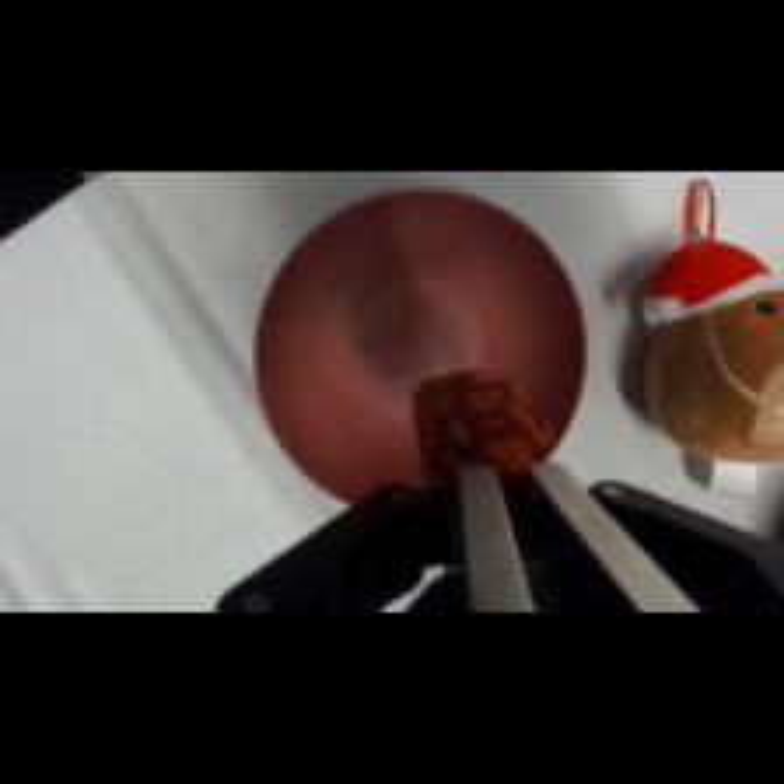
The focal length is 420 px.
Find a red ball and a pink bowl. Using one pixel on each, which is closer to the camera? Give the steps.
Red ball: pixel (477, 421), depth: about 13.2 cm
Pink bowl: pixel (421, 334), depth: about 27.6 cm
Compare the depths: 13.2 < 27.6
Answer: red ball
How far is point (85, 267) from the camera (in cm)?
26.4
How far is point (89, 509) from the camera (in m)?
0.302
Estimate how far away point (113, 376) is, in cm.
28.0
